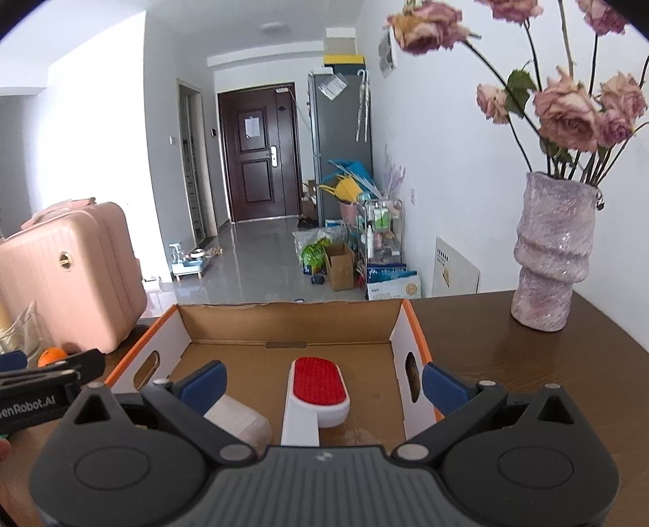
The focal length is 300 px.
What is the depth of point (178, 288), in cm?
252.1
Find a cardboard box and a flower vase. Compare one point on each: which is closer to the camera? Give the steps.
Cardboard box: pixel (339, 258), depth ~ 212.7 cm
Flower vase: pixel (555, 229), depth ~ 32.0 cm
Comparison: 32.0 < 212.7
Closer to the camera: flower vase
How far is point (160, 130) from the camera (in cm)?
224.0
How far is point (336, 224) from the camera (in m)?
2.727
